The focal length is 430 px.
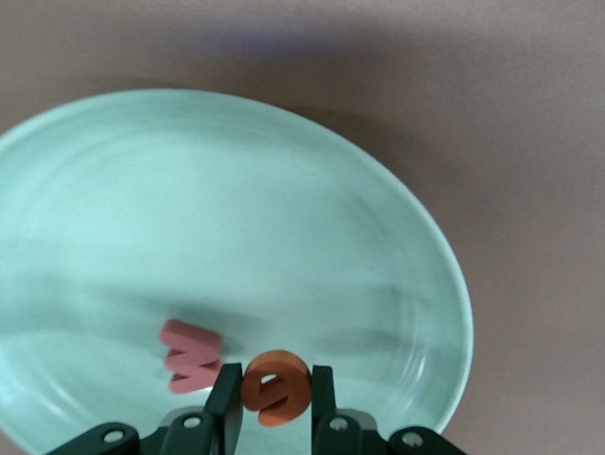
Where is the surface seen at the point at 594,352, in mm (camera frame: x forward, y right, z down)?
(180, 124, 53)

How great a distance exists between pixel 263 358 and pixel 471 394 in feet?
0.347

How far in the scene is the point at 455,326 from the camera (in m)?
0.153

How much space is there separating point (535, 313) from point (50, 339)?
20.2cm

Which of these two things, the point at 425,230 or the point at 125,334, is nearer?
the point at 425,230

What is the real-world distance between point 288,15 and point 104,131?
0.069 metres

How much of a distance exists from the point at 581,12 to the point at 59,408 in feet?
0.822

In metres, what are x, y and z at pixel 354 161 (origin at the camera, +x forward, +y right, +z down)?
(0.136, 0.016, -0.021)

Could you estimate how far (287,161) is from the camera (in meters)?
0.148

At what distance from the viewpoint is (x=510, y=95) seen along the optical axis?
0.459 ft

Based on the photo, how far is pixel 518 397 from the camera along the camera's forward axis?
0.629ft

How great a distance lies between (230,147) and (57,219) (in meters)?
0.072

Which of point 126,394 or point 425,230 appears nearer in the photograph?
point 425,230

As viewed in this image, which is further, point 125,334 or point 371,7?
point 125,334

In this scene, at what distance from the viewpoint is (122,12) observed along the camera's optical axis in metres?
0.136

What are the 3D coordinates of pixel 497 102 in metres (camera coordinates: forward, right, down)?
(0.141, 0.064, -0.041)

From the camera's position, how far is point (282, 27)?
0.135 metres

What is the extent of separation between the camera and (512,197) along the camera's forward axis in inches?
6.06

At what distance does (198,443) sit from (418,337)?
9.5 cm

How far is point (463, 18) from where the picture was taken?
0.431 feet

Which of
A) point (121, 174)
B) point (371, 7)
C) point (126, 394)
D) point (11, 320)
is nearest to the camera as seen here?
point (371, 7)

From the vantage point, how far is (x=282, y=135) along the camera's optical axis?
0.140 metres

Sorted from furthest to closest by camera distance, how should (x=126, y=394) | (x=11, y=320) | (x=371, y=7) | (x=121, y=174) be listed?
(x=126, y=394), (x=11, y=320), (x=121, y=174), (x=371, y=7)
